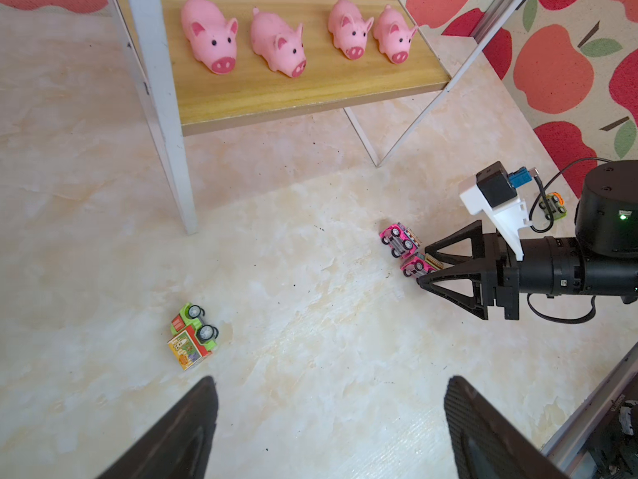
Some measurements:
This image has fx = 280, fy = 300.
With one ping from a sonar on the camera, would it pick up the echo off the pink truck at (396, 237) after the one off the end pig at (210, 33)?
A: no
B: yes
B
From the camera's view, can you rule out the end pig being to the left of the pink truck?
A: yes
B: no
B
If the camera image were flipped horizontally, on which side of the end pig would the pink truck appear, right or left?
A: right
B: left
B
